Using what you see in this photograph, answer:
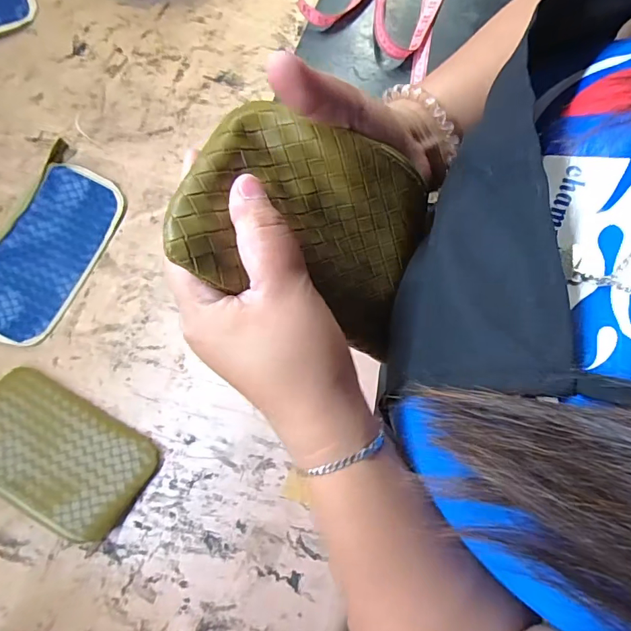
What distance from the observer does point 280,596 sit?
1.633ft

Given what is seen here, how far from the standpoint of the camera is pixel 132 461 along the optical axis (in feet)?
1.678

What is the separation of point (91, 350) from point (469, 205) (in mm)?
492

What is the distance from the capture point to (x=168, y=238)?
187mm

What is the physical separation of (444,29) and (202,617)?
77.8 cm

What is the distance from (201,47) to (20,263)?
0.366m

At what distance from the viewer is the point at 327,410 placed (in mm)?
201

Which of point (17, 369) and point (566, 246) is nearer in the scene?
point (566, 246)

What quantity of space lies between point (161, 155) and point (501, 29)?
446mm

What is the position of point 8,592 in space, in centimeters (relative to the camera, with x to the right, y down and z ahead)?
(-32.7, 29.7, 52.7)

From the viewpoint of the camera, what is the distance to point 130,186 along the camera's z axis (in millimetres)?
575

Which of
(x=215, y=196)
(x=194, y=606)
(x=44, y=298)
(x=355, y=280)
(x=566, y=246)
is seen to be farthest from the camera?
(x=44, y=298)

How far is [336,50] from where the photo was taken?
550mm

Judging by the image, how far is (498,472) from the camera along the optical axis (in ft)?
0.537

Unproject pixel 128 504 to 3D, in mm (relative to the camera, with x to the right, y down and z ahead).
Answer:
(-197, 202, 507)

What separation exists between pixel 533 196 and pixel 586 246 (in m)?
0.030

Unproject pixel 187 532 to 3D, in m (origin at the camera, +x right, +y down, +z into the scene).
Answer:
(-0.138, 0.240, 0.517)

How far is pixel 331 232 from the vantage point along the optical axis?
234 millimetres

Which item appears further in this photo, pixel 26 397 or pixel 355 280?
pixel 26 397

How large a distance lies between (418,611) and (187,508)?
374mm

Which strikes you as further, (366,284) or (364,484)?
(366,284)

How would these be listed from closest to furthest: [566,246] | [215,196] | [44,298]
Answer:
[566,246], [215,196], [44,298]

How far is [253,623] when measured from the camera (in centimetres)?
49.9
